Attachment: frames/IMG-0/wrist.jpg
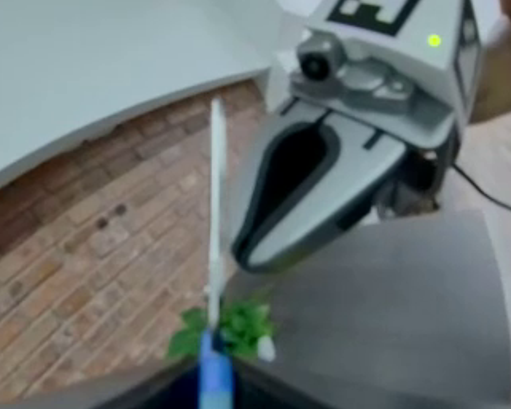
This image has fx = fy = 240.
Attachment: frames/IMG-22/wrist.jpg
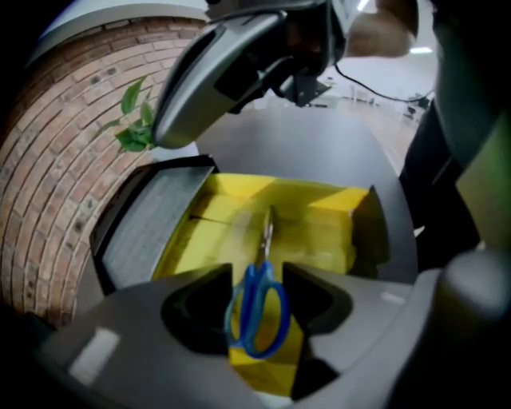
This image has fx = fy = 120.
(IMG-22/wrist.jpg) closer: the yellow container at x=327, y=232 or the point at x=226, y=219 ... the yellow container at x=327, y=232
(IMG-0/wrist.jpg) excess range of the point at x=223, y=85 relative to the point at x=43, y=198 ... 618 millimeters
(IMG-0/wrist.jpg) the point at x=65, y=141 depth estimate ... 471 millimeters
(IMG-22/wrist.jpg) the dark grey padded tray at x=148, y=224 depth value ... 118 millimeters
